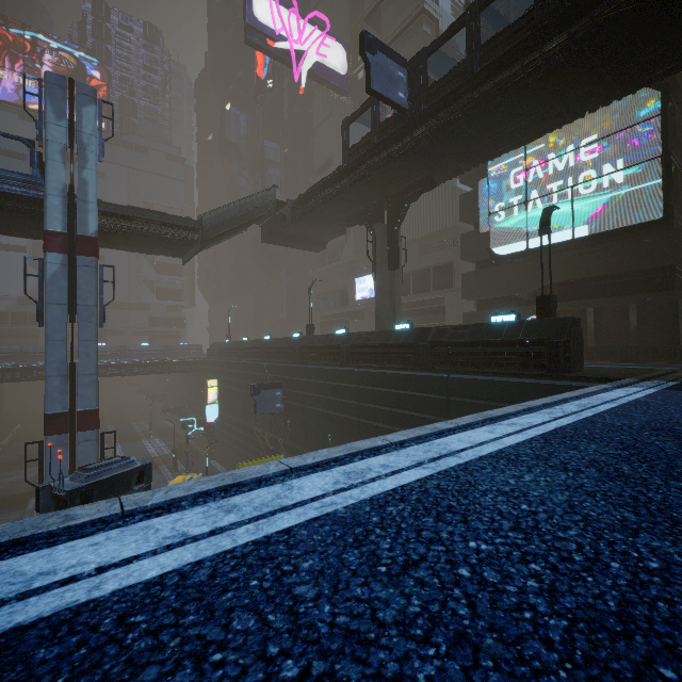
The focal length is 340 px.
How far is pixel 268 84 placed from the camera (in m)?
63.4

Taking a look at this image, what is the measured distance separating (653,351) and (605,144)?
11.4m

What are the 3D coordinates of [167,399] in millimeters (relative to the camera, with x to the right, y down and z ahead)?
(-32595, 10932, 64188)

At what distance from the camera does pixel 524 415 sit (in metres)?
5.30

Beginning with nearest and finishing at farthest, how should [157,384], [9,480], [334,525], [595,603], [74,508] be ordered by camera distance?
[595,603] < [334,525] < [74,508] < [9,480] < [157,384]

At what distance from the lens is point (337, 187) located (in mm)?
22078

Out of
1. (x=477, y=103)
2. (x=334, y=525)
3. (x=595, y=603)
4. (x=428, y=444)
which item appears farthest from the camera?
(x=477, y=103)

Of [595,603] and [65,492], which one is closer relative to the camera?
[595,603]

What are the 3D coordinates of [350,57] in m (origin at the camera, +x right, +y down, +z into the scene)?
(1.17, -36.67, 44.03)

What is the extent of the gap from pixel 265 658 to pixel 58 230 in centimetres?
2207

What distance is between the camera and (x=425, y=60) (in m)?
16.2

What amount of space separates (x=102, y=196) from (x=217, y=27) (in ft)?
152

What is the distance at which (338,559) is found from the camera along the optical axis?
67.9 inches

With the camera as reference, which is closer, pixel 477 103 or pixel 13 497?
pixel 477 103

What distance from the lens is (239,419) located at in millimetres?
35188

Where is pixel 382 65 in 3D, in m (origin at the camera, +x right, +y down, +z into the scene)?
(1.86, -12.47, 15.44)

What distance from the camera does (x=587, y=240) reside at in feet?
63.0

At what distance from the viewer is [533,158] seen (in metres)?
21.6

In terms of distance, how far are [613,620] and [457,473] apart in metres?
1.54

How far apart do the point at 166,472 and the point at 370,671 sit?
42.5 meters

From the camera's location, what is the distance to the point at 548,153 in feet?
68.5

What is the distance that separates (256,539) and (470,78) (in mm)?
17696

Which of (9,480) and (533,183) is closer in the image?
(533,183)
